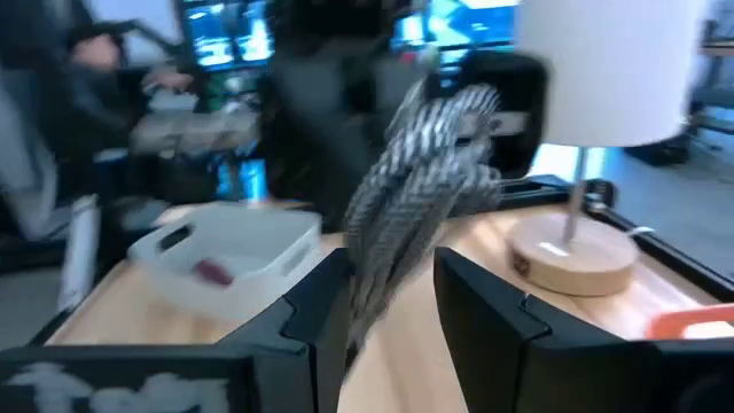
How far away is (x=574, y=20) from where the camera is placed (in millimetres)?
319

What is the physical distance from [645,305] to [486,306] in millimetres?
420

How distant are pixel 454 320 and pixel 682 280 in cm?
47.0

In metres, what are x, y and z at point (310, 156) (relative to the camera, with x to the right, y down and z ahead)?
(-0.020, -0.017, 0.134)

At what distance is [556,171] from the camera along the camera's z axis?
2.261 feet

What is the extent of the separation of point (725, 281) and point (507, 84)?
15.92 inches

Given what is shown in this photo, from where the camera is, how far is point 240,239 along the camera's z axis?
534 mm

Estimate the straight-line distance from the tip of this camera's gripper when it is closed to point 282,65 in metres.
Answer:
0.086

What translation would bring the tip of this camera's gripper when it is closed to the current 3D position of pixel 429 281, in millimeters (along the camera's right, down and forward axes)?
(68, 76, 348)

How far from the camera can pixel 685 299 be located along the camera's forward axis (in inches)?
15.38

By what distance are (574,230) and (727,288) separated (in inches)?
5.87

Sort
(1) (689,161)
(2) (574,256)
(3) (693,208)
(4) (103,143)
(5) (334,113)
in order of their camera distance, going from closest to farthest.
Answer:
(5) (334,113) → (2) (574,256) → (4) (103,143) → (3) (693,208) → (1) (689,161)

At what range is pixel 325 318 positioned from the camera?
6.6 centimetres

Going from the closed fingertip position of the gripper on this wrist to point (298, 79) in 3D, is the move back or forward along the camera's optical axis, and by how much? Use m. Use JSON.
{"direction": "forward", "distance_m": 0.027}

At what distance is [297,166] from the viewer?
14.1 centimetres

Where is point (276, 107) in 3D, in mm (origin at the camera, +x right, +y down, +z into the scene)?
(-32, -36, 137)

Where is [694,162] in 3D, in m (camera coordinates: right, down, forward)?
(2.663, -0.339, 2.987)

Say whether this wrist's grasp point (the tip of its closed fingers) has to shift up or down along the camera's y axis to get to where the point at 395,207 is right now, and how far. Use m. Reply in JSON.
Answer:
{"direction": "up", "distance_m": 0.018}

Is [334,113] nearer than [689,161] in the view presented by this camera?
Yes

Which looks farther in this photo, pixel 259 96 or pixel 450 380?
pixel 450 380

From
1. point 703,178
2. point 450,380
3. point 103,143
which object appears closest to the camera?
point 450,380

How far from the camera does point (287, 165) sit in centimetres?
14.5

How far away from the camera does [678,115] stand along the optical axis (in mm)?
339

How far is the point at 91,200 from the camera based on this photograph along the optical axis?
520mm

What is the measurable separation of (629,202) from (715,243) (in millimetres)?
571

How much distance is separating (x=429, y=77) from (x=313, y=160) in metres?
0.055

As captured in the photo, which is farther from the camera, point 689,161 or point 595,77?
point 689,161
